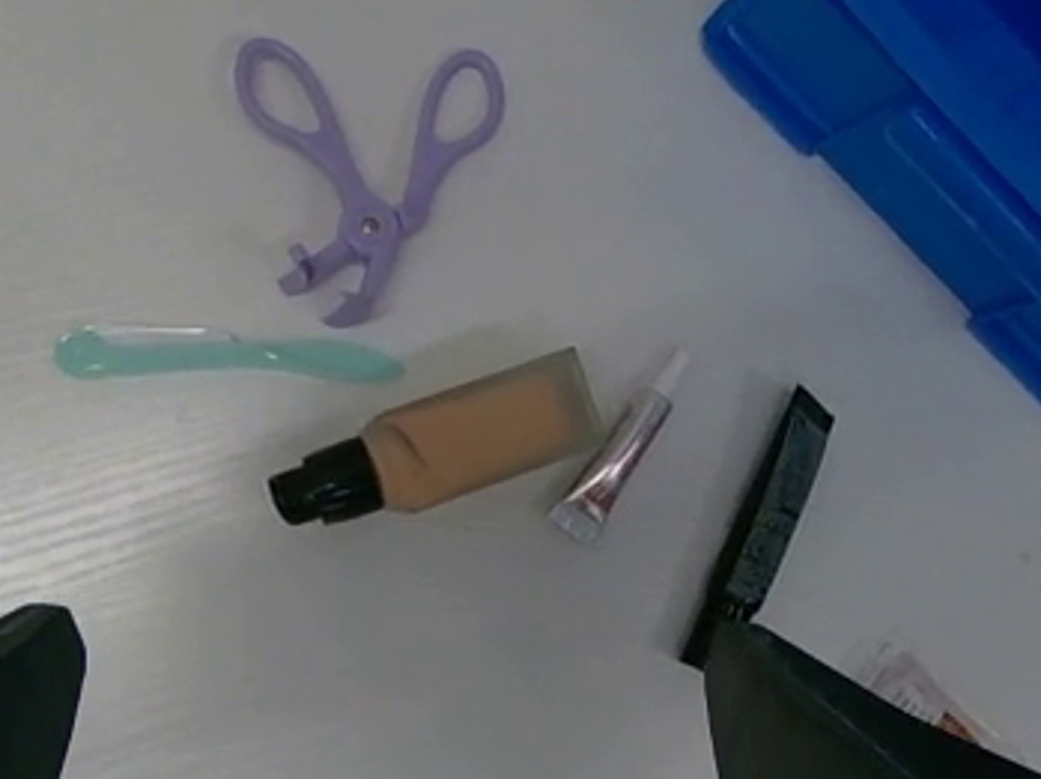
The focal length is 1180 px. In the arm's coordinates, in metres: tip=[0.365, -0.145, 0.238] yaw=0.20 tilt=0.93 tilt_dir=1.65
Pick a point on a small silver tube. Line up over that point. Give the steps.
Small silver tube: at (618, 455)
Where the gripper would land: (306, 586)
Gap right in the picture ≈ 0.101 m
Gap up in the picture ≈ 0.043 m
Picture right, in the arm's axes = (cos(yaw), sin(yaw)) = (cos(0.20), sin(0.20)) = (0.980, 0.199)
Picture up, in the arm's axes = (-sin(yaw), cos(yaw)) = (-0.199, 0.980)
Move = gap right × picture right + gap up × picture up = 0.101 × (0.980, 0.199) + 0.043 × (-0.199, 0.980) = (0.090, 0.062) m
Goal = tip + move = (0.365, -0.145) + (0.090, 0.062) = (0.455, -0.083) m
Length of the move = √(0.090² + 0.062²) = 0.109 m
Lined up already (within 0.02 m)? 0.109 ≥ 0.02, so no
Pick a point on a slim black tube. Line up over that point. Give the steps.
Slim black tube: at (762, 523)
Where the gripper would land: (306, 586)
Gap right in the picture ≈ 0.145 m
Gap up in the picture ≈ 0.021 m
Picture right, in the arm's axes = (cos(yaw), sin(yaw)) = (cos(0.20), sin(0.20)) = (0.980, 0.199)
Picture up, in the arm's axes = (-sin(yaw), cos(yaw)) = (-0.199, 0.980)
Move = gap right × picture right + gap up × picture up = 0.145 × (0.980, 0.199) + 0.021 × (-0.199, 0.980) = (0.138, 0.049) m
Goal = tip + move = (0.365, -0.145) + (0.138, 0.049) = (0.503, -0.096) m
Length of the move = √(0.138² + 0.049²) = 0.146 m
Lined up already (within 0.02 m)? 0.146 ≥ 0.02, so no
